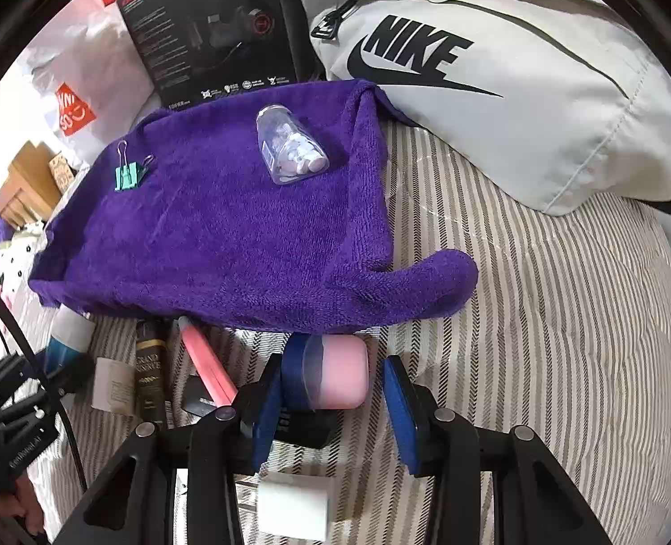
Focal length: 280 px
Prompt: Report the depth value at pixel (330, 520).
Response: 0.09 m.

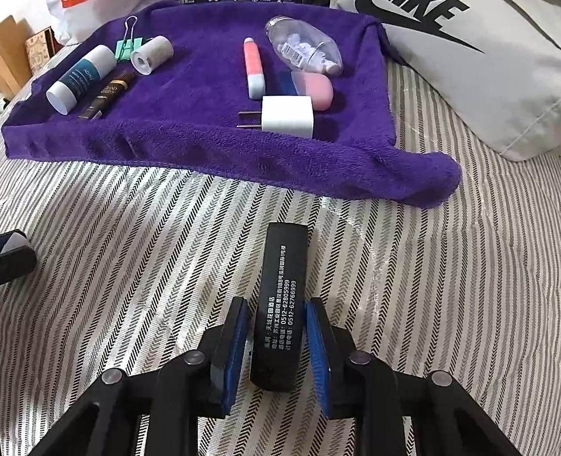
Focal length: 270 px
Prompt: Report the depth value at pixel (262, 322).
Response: 0.11 m.

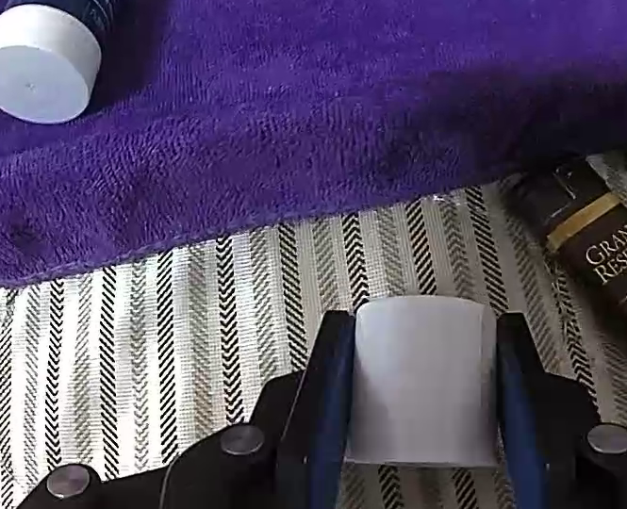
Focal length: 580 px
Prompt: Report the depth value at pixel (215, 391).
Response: 0.13 m.

